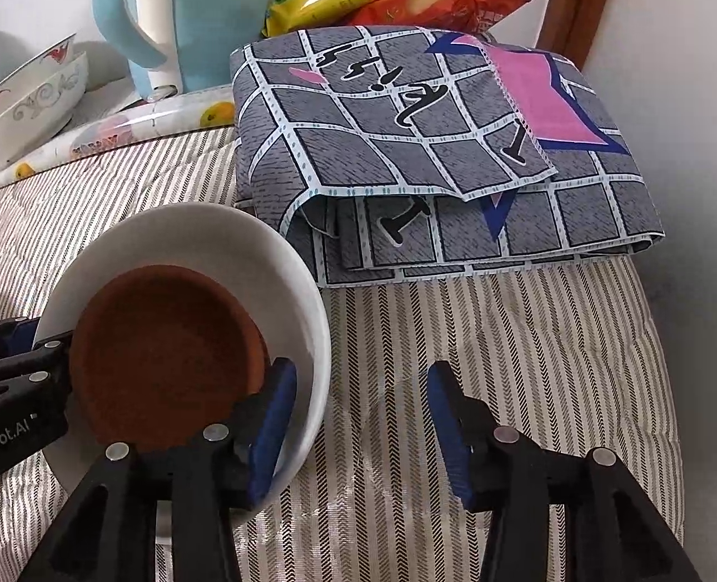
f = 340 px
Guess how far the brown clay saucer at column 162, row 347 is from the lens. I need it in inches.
4 in

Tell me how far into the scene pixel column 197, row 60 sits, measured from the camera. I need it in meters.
0.21 m

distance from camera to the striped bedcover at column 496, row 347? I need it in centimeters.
16 cm

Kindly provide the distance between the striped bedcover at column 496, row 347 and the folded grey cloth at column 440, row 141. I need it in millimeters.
116 mm

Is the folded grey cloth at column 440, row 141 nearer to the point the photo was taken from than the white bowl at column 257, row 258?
no

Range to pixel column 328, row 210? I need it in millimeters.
170 mm

